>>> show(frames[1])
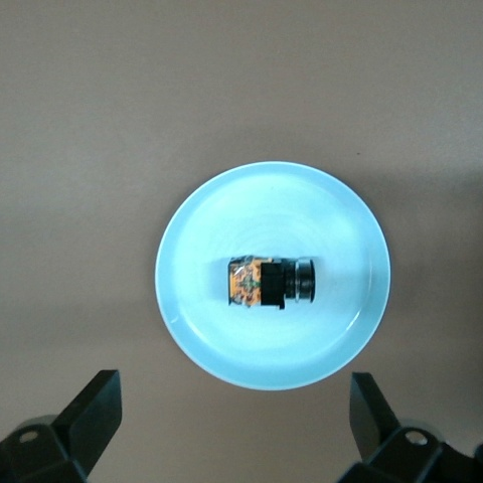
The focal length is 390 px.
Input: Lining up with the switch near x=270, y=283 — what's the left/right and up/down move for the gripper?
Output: right: 0.019m; up: 0.022m
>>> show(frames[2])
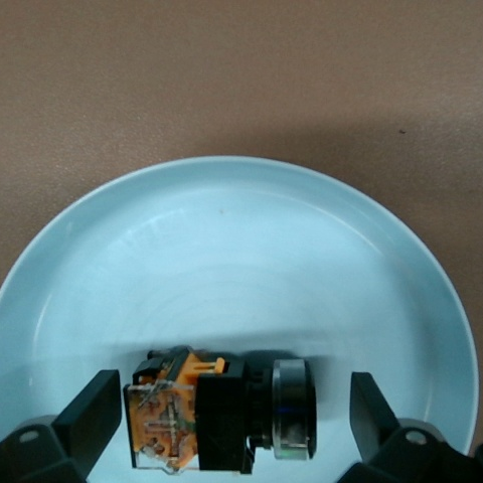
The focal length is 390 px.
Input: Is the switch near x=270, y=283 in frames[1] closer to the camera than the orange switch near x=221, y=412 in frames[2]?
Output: no
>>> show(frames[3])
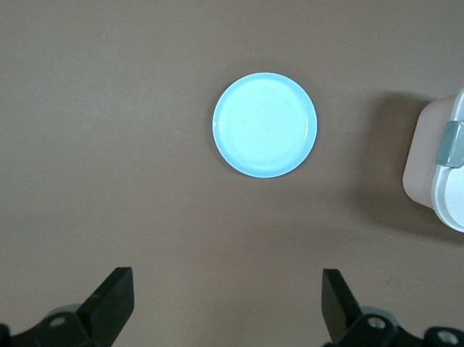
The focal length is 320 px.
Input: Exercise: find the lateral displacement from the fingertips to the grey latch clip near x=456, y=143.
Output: right: 0.305m
